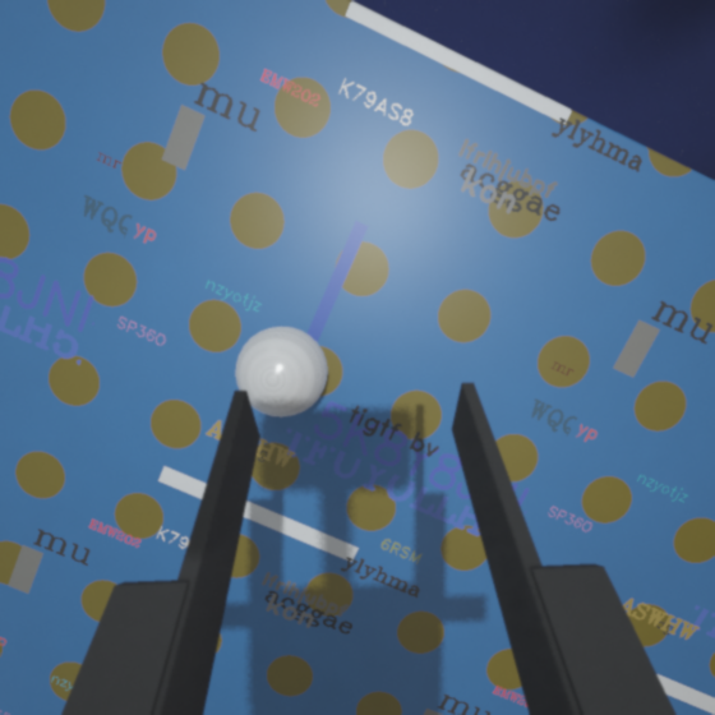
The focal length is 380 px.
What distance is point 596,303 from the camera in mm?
186

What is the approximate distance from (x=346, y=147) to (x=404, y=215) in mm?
40

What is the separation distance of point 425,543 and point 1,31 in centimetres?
31.4

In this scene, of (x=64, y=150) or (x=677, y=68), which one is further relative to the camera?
(x=677, y=68)

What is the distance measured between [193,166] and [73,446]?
0.15m

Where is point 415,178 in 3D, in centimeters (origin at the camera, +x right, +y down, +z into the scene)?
(2.7, -8.4, 17.9)

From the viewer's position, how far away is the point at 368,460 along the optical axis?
19.7cm

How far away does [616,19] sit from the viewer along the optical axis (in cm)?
100.1

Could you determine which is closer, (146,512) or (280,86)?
(280,86)

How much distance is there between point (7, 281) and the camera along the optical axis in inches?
7.33

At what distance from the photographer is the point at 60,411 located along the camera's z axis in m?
0.20

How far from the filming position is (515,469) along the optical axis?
0.20 metres

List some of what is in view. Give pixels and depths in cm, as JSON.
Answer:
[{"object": "ball", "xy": [281, 370], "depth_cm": 15.1}]

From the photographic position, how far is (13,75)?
0.571 feet

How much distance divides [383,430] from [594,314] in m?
0.12

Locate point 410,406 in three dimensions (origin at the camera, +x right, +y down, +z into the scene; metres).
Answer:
(0.027, 0.025, 0.193)

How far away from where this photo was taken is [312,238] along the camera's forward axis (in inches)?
7.19
